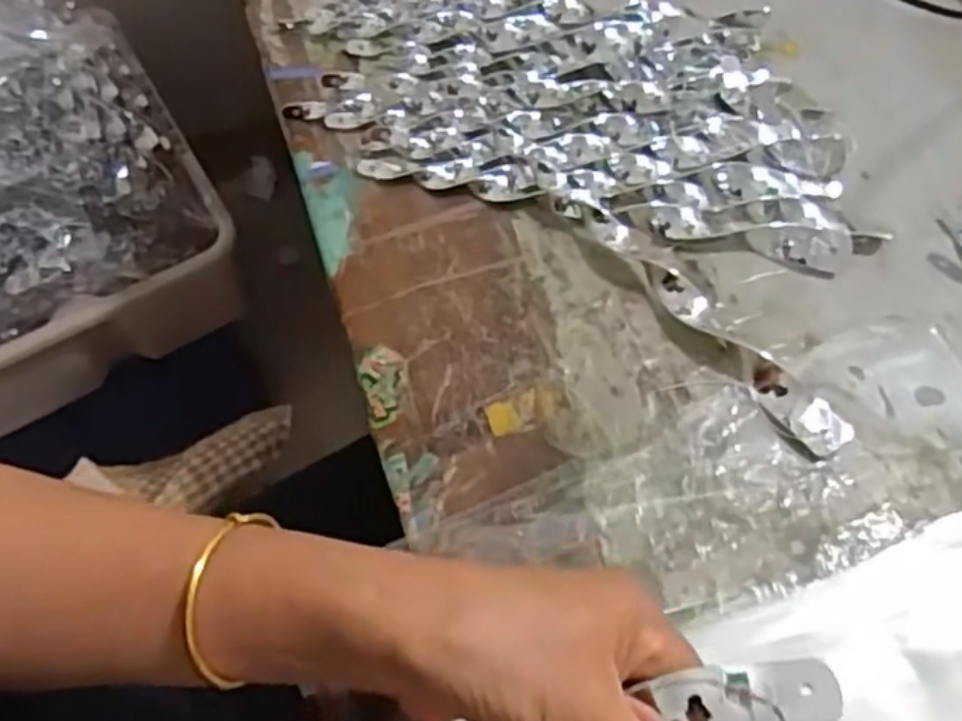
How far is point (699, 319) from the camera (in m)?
0.46
